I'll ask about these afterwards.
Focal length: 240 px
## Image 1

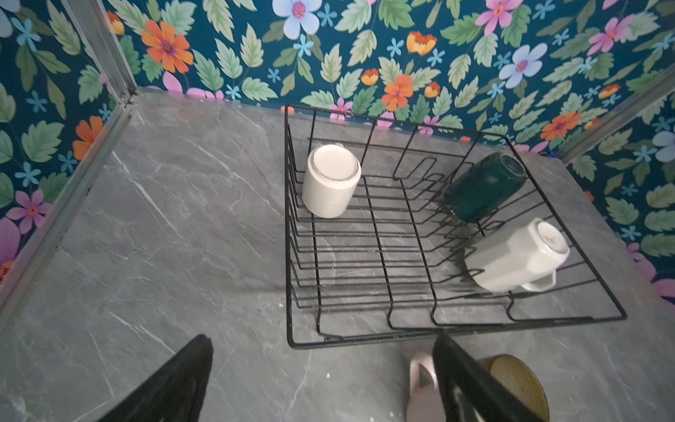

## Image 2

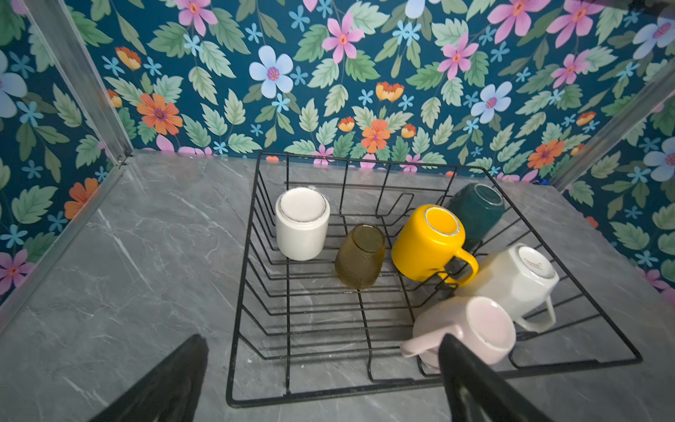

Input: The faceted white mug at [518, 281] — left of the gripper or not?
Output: Nope.
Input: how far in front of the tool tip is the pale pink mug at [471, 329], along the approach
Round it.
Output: 10 cm.
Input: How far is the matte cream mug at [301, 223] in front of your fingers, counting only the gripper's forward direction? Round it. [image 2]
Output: 23 cm.
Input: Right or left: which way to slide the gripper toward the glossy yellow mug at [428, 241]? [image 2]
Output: Right.
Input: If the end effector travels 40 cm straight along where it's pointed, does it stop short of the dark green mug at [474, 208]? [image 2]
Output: Nope.
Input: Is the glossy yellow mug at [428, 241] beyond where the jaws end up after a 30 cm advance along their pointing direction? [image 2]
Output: Nope.
